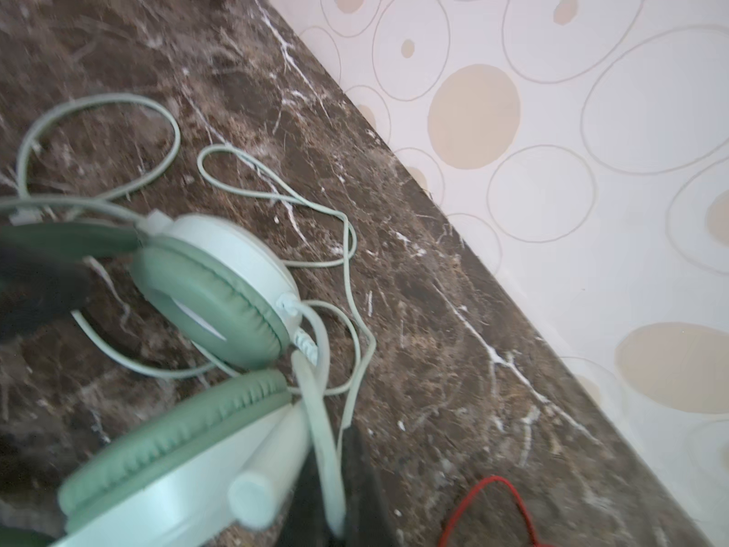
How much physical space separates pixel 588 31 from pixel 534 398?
33.8 centimetres

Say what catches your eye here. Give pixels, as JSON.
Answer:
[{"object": "pale green cord", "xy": [328, 455]}]

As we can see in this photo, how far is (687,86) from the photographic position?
268 millimetres

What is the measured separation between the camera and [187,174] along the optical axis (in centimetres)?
26.2

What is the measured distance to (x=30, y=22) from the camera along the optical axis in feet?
0.808

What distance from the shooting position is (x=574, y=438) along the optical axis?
368mm

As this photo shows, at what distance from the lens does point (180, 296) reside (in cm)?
14.3

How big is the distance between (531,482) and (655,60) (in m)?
0.361

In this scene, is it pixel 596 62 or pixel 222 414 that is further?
pixel 596 62

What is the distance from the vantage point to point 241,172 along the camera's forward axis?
293 millimetres

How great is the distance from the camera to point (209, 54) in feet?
1.112

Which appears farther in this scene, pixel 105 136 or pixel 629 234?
pixel 629 234

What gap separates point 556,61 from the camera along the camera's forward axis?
0.306 metres

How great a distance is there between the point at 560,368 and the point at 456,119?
1.037ft

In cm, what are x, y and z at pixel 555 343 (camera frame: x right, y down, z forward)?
(24.2, 8.3, 42.0)

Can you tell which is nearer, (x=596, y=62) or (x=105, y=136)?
(x=105, y=136)

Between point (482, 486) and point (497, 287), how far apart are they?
21.8 cm

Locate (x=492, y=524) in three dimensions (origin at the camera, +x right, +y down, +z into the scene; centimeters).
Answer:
(10.6, 19.7, 27.2)
